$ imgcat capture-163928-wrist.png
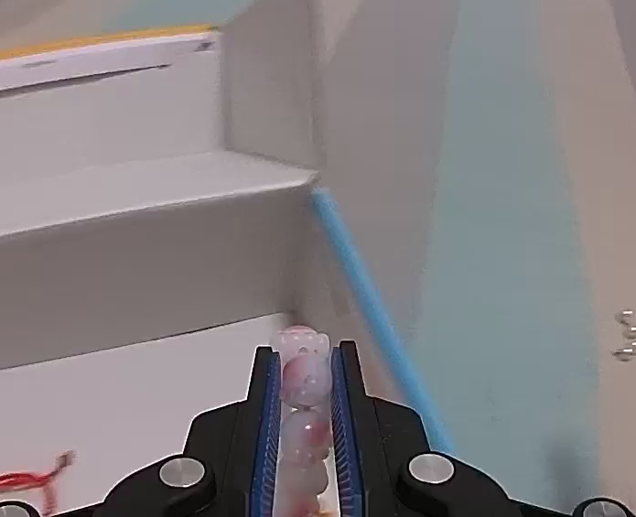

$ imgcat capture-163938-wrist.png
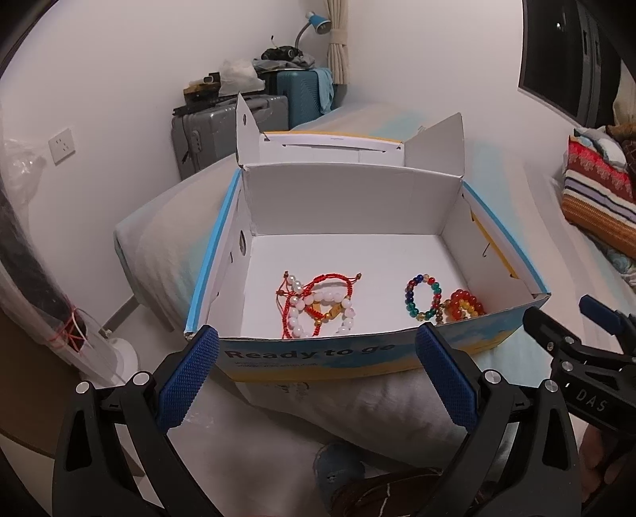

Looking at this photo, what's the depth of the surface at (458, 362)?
Around 7.2 cm.
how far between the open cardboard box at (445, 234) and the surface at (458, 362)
Around 37.0 cm, point to point.
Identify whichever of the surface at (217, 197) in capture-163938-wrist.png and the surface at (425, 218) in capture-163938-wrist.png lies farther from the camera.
It would be the surface at (217, 197) in capture-163938-wrist.png.
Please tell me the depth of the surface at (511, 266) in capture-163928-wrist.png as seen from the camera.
Depth: 45.2 cm.
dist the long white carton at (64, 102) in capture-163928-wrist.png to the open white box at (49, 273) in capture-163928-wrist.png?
About 23.0 cm apart.
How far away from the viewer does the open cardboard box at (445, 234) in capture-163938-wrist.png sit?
38.6 cm.
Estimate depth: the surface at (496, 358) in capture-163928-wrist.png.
About 38.7 cm.
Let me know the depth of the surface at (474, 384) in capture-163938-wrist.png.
I'd estimate 6.0 cm.
